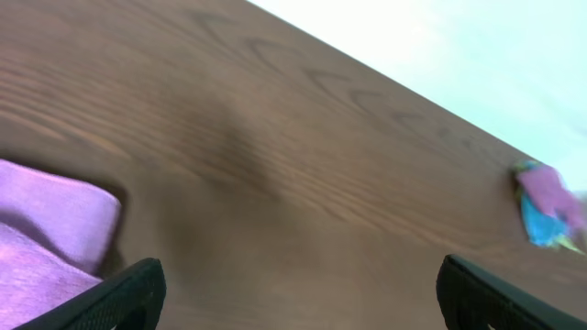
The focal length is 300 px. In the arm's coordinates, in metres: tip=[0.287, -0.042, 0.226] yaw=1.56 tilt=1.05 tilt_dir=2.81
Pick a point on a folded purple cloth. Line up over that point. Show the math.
Folded purple cloth: pixel (50, 233)
Going straight down, the gripper lands at: (169, 308)
Error right in the image: about -0.099 m
Error up in the image: about 0.043 m
Image right, in the arm's axes = (cos(yaw), sin(yaw)) = (cos(1.56), sin(1.56)) = (0.011, 1.000)
Image up, in the arm's axes = (-sin(yaw), cos(yaw)) = (-1.000, 0.011)
Move = error right * image right + error up * image up = -0.099 * (0.011, 1.000) + 0.043 * (-1.000, 0.011) = (-0.044, -0.099) m
Goal = tip + move = (0.287, -0.042) + (-0.044, -0.099) = (0.243, -0.141) m
Distance to move = sqrt((-0.044)^2 + (-0.099)^2) = 0.108 m
Already lined up (within 0.02 m)? 0.108 >= 0.02, so no
